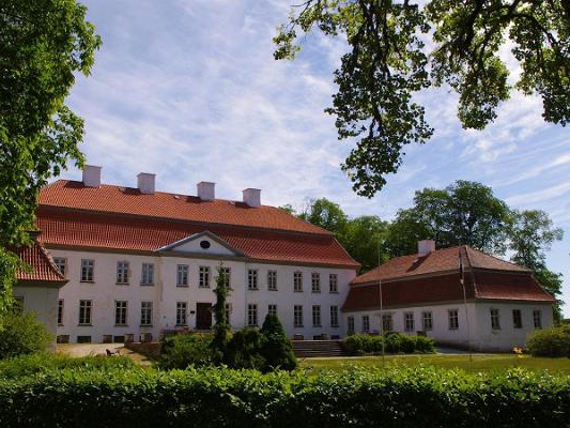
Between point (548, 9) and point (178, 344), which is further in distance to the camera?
point (178, 344)

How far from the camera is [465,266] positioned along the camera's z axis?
37047 mm

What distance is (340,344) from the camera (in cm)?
3461

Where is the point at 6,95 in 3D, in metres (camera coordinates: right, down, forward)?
(-4.91, -2.09, 10.84)

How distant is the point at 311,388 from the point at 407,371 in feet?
5.13

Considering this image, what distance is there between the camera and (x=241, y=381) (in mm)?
8318

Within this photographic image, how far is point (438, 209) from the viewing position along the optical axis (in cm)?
6207

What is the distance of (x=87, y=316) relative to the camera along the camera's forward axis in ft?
117

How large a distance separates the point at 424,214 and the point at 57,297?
44605 mm

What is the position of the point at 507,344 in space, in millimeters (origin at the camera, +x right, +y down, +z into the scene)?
(13298, 7768, 36839)

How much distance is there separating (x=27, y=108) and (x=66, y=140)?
5.83 feet

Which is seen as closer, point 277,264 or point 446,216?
point 277,264

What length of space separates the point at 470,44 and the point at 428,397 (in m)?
7.83

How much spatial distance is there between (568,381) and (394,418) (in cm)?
286

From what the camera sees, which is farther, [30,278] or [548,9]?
[30,278]

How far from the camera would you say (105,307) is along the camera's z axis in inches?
1434

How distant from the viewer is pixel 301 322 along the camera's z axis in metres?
44.0

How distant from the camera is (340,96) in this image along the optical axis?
490 inches

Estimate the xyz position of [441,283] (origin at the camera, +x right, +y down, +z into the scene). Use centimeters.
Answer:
(974, 430, 3842)

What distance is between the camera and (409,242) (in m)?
62.2

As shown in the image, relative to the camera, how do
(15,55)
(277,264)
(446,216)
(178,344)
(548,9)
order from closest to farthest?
1. (15,55)
2. (548,9)
3. (178,344)
4. (277,264)
5. (446,216)

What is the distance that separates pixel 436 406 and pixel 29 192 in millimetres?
8675

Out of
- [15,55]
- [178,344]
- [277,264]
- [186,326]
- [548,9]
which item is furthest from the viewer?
[277,264]
